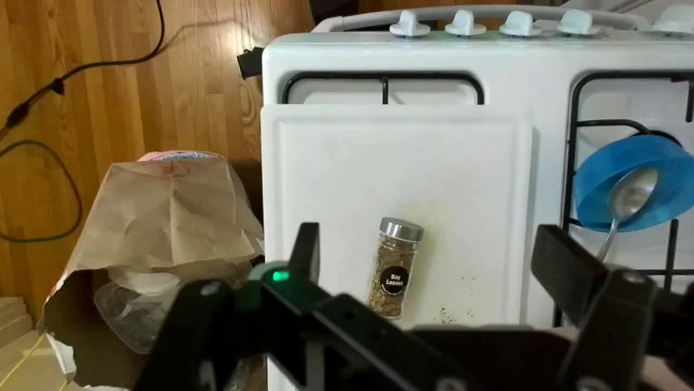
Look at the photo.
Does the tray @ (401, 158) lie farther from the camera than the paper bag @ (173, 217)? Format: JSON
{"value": false}

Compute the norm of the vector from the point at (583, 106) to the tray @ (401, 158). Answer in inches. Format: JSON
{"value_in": 9.1}

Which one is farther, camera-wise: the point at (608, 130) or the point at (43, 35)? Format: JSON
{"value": "point at (43, 35)"}

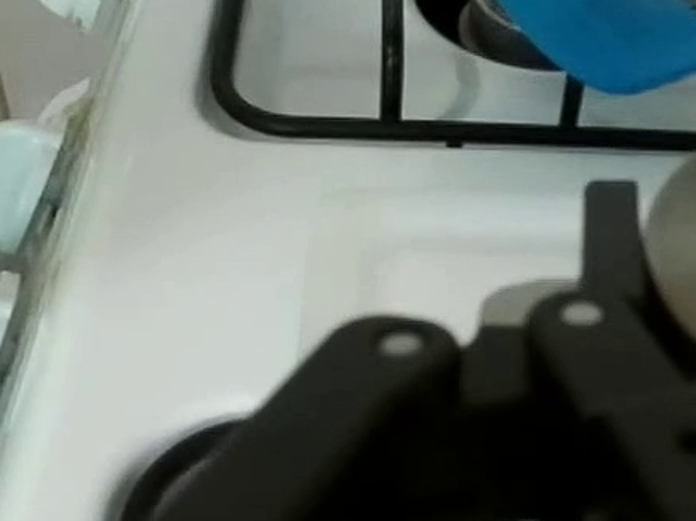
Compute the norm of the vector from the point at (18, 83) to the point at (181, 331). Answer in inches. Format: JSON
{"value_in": 19.1}

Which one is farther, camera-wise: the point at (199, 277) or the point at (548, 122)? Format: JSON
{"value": "point at (548, 122)"}

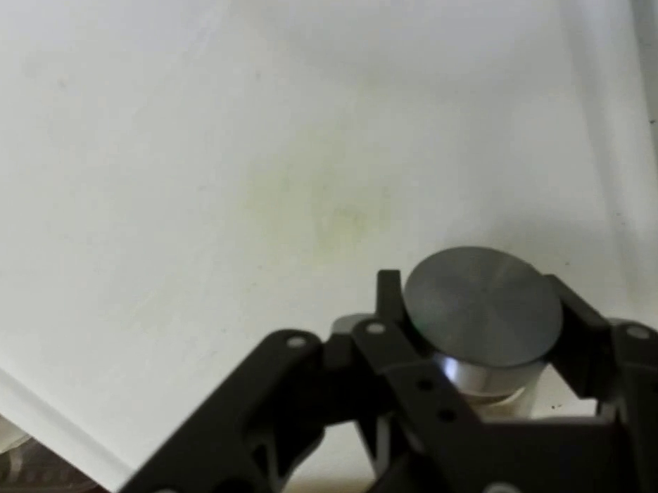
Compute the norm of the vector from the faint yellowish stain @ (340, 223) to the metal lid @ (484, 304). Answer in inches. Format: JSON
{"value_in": 2.9}

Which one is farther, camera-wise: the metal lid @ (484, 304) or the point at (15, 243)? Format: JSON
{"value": "point at (15, 243)"}

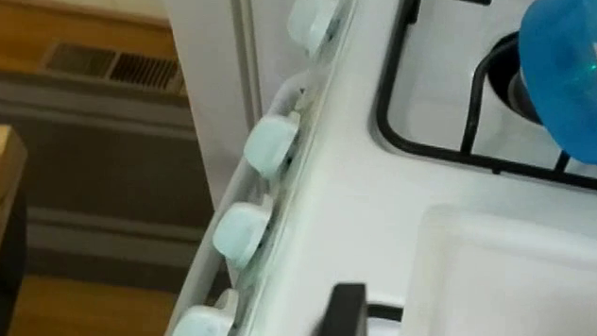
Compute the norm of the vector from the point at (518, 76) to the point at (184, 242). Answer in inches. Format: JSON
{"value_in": 47.2}

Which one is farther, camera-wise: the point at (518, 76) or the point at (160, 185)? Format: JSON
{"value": "point at (160, 185)"}

